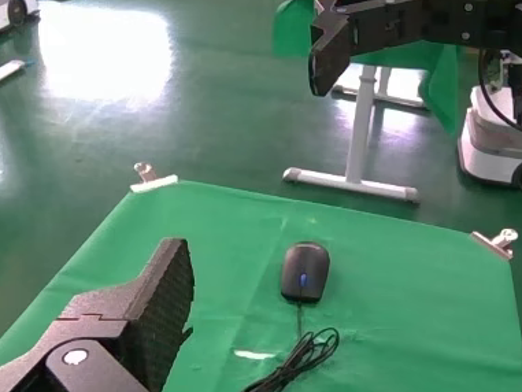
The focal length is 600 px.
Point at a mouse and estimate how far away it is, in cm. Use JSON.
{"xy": [307, 255], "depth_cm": 79.3}
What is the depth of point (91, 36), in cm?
349.3
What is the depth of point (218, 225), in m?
0.879
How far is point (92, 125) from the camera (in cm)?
258.7
